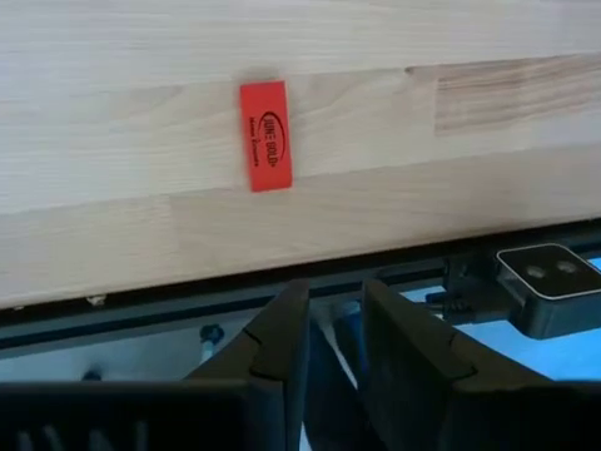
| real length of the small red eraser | 4.9 centimeters |
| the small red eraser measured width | 2.0 centimeters |
